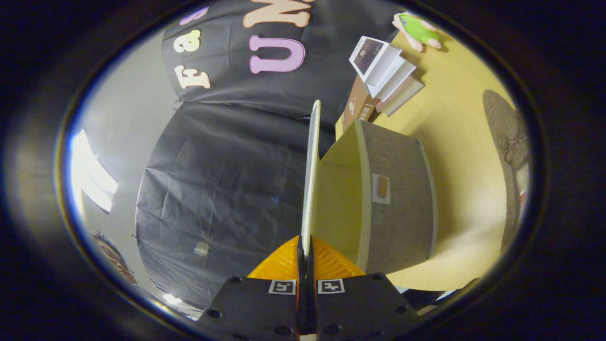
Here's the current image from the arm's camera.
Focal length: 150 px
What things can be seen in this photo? There is a grey fabric bin, a brown box with white flaps or cards by it, a green and pink toy, a hat-like item, black sheeting, colourful letters and a gripper with orange fingers.
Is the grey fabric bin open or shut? Open
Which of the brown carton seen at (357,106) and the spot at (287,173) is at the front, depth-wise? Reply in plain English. Pretty sure it's the brown carton seen at (357,106).
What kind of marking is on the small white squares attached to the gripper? They have black and white square marker patterns on them.
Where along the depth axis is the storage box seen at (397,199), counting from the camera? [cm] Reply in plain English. Maybe 18.1 centimetres.
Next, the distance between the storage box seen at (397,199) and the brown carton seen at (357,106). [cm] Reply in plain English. About 39.7 centimetres.
